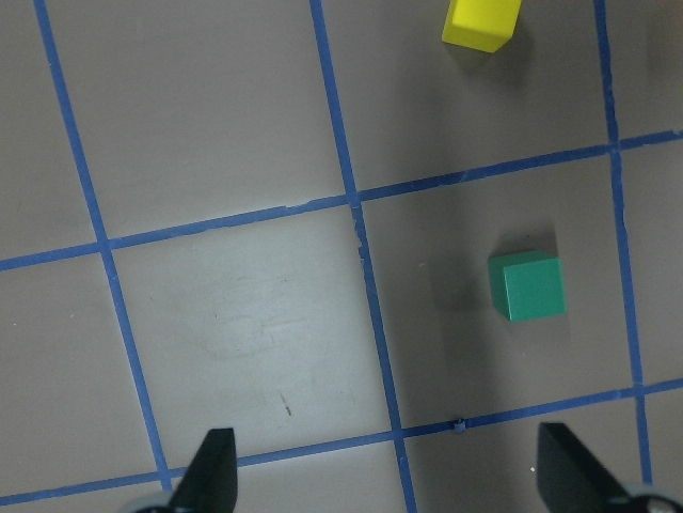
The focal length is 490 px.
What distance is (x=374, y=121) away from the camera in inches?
17.50

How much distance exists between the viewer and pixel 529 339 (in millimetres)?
476

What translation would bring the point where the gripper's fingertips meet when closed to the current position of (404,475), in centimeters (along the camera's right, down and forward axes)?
(4.8, 16.3, 33.8)

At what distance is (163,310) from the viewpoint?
47.4 centimetres

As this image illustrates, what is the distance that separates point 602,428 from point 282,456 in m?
0.32

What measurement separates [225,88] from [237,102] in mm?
16

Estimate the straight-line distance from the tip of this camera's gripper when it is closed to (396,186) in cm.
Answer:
31.9

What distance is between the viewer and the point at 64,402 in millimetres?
489

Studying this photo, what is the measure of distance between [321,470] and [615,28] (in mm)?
496

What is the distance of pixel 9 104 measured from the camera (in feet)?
1.46

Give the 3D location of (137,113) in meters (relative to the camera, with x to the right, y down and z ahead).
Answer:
(-0.188, -0.128, 0.445)

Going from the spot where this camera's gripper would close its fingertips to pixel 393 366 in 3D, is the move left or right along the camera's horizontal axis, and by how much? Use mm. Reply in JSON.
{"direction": "right", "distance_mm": 34}

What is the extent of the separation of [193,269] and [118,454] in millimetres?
208

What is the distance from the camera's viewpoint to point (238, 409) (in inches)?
19.26

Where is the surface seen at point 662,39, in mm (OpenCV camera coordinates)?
(278, -191, 432)

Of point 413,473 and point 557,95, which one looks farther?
point 413,473

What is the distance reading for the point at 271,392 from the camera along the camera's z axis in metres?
0.49

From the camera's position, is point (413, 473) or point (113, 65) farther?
point (413, 473)

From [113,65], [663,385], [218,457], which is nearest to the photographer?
[218,457]

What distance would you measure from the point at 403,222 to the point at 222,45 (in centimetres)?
22.6

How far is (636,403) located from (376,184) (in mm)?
336

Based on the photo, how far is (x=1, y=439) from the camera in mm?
496

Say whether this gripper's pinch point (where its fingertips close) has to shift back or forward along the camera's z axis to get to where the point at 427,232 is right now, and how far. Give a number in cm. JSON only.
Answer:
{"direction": "forward", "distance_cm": 30.0}

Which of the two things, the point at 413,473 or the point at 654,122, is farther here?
the point at 413,473

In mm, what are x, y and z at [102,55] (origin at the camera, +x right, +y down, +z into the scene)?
(-216, -178, 437)

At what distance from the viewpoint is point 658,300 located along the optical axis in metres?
0.47

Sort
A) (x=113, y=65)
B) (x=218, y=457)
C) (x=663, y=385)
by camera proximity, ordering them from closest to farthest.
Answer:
(x=218, y=457), (x=113, y=65), (x=663, y=385)
